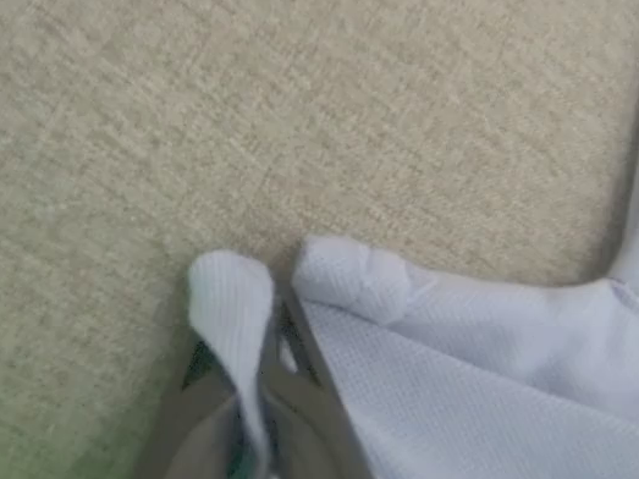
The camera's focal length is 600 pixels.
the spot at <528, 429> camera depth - 11.7 cm
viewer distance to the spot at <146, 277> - 8.5 cm
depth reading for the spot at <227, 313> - 8.4 cm
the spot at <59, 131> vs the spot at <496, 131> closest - The spot at <59, 131>
